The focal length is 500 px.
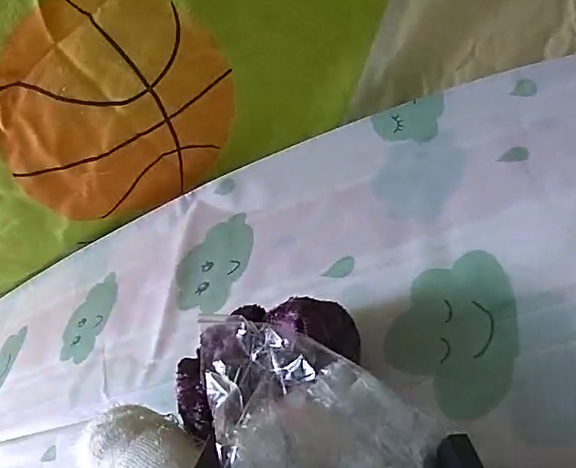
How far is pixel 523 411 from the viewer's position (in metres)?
0.117

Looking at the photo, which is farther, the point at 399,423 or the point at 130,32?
the point at 130,32

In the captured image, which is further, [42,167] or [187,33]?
[42,167]

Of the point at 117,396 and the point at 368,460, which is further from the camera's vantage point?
the point at 117,396

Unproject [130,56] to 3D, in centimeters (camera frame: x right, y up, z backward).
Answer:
(-8.0, 9.1, -23.5)

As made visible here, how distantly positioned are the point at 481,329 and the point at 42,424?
0.215m

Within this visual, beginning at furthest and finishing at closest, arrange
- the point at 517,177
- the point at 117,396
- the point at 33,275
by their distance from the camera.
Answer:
the point at 33,275
the point at 117,396
the point at 517,177

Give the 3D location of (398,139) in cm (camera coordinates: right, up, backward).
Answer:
(5.5, 4.9, -24.9)

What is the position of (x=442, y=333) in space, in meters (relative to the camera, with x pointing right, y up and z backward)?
(0.049, -0.031, -0.150)

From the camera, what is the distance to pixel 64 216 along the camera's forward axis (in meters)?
0.305

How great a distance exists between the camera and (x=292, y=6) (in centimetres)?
23.0

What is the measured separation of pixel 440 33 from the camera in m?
0.248

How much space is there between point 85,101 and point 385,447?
0.229m

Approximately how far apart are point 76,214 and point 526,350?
0.274 m

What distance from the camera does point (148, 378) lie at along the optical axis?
0.674 ft

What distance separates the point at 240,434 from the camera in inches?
4.23

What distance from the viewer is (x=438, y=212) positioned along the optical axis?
0.195 metres

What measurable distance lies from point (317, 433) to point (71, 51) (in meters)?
0.220

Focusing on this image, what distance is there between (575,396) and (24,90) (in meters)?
0.281

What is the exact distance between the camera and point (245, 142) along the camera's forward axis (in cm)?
28.9

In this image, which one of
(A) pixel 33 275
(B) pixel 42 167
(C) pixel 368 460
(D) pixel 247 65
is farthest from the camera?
(A) pixel 33 275

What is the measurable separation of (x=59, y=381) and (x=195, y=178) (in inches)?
5.60

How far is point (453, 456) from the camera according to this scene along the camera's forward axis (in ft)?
0.305
